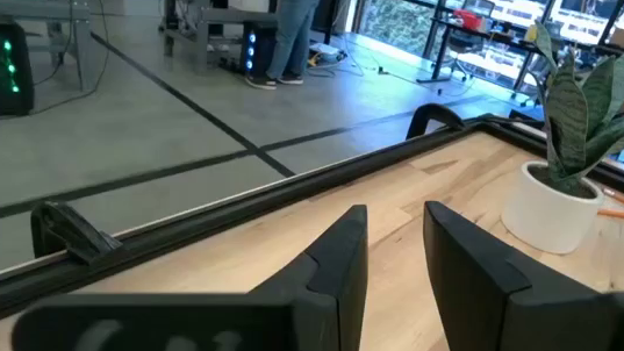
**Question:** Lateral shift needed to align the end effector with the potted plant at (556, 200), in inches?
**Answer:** Just about 8.2 inches to the right.

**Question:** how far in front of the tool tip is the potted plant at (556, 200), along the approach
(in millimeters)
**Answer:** 279 millimeters ahead.

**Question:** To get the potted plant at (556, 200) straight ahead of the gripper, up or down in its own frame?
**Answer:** It's down in the gripper's frame.

